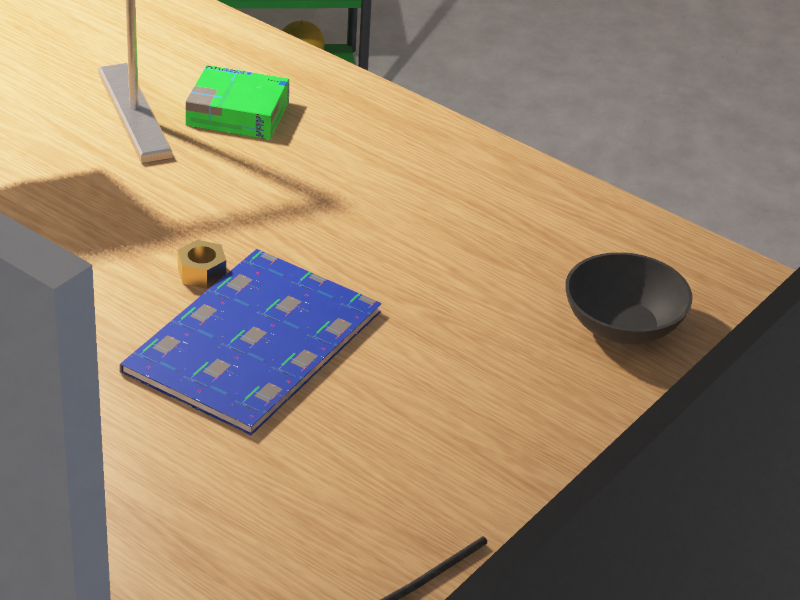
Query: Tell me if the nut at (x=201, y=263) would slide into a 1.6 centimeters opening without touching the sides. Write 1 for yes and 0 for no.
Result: 0
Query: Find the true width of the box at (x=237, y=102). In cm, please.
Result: 9 centimeters
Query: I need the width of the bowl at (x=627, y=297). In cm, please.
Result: 10 centimeters
